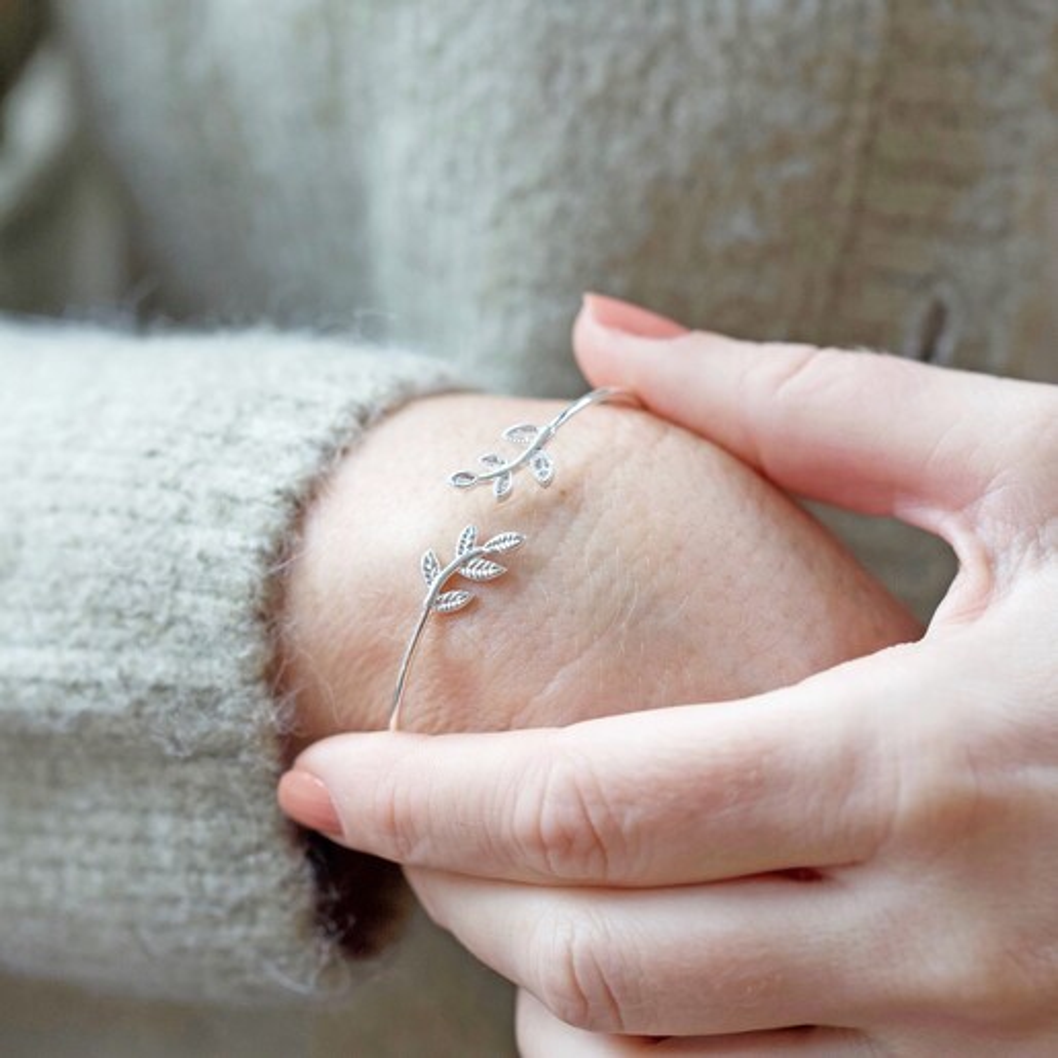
the spot at pixel (403,524) / the silver bracelet near (477,553) distance: 10 mm
the silver bracelet near (477,553) distance from viewpoint: 242 mm
dist the spot at pixel (128,734) to the spot at pixel (502,553): 51 mm
the spot at pixel (128,734) range from camera: 251 mm
the spot at pixel (502,553) distance to camera: 243 mm
